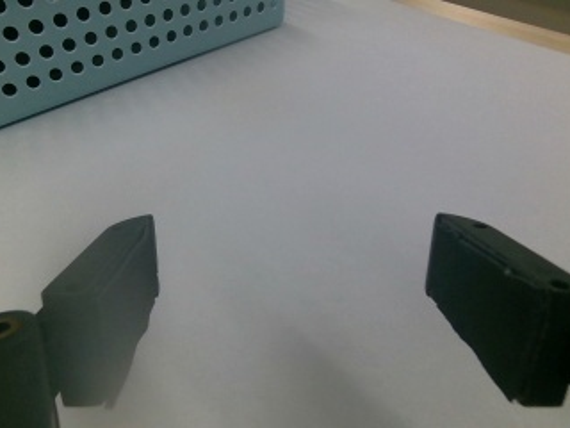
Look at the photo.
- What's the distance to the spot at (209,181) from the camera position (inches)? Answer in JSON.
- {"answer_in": 8.4}
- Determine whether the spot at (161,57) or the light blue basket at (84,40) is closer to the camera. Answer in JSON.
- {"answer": "light blue basket at (84,40)"}
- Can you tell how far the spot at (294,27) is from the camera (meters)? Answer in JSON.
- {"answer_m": 0.360}
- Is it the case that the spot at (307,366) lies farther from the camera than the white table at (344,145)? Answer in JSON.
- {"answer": false}
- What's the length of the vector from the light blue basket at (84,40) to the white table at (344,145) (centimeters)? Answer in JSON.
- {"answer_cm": 18.4}
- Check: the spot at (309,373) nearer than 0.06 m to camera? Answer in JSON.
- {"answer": false}
